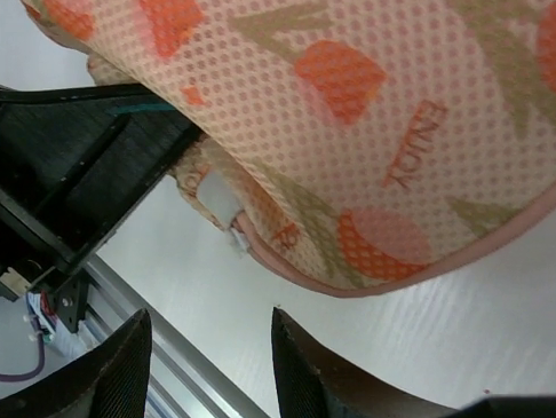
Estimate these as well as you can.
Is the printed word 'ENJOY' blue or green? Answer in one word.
Orange
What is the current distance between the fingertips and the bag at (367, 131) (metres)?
About 0.076 meters.
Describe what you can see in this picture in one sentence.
A pale fabric item with a tulip print and pink edging lies on a white surface, with a black frame-like part at the left and black gripper fingers at the bottom.
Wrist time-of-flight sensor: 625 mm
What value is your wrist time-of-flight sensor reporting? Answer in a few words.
625 mm
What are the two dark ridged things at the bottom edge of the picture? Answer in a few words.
Your gripper's fingers
